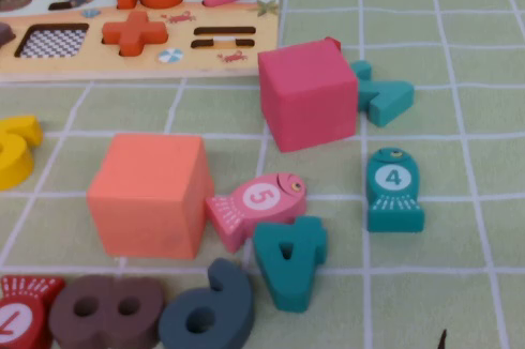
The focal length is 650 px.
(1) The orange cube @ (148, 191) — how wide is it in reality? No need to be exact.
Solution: 4 cm
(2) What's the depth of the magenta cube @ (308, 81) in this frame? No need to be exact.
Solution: 29 cm
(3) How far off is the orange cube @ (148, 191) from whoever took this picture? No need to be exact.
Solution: 24 cm
